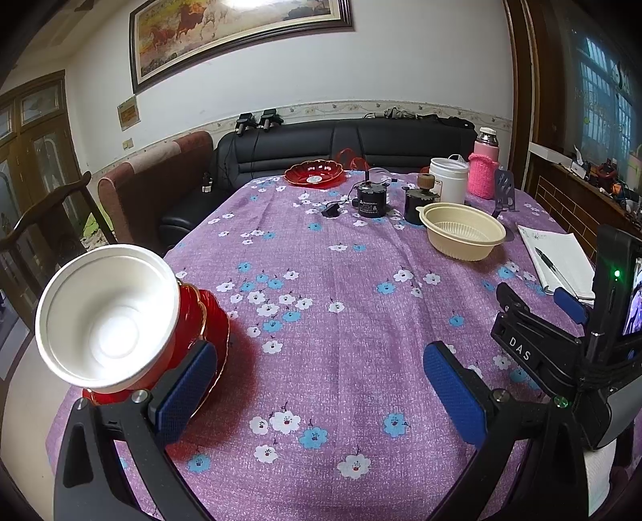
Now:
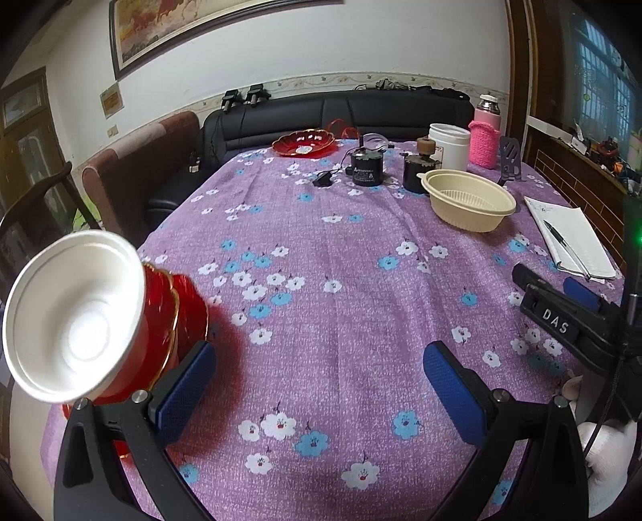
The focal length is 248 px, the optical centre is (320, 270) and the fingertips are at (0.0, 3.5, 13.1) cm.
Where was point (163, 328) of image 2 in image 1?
[190, 334]
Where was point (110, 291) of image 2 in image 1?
[141, 299]
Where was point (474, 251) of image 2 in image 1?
[465, 278]
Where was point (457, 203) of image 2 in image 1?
[450, 236]
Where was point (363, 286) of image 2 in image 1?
[362, 308]
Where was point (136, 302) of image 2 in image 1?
[171, 311]
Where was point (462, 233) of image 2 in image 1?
[455, 262]
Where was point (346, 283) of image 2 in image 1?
[348, 305]
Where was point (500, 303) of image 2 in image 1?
[485, 325]
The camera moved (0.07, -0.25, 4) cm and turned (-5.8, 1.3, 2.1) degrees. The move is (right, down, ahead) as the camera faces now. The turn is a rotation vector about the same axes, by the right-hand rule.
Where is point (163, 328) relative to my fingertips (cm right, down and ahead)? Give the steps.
Same point in image 1: (190, 334)
Lens distortion: too large to triangulate
Estimated depth ≈ 14.9 cm
Right of the camera ≈ -11.3 cm
Down from the camera ≈ 4.2 cm
From the fingertips = (right, down, depth) − fingertips = (-11.3, 4.2, 14.9) − (0.0, 3.5, 13.1) = (-11.3, 0.7, 1.8) cm
Between the fingers? no
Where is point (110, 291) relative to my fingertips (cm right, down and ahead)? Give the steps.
Same point in image 1: (141, 299)
Lens distortion: too large to triangulate
Estimated depth ≈ 16.3 cm
Right of the camera ≈ -19.0 cm
Down from the camera ≈ 2.0 cm
From the fingertips = (right, down, depth) − fingertips = (-19.0, 2.0, 16.3) − (0.0, 3.5, 13.1) = (-19.0, -1.5, 3.2) cm
Between the fingers? no
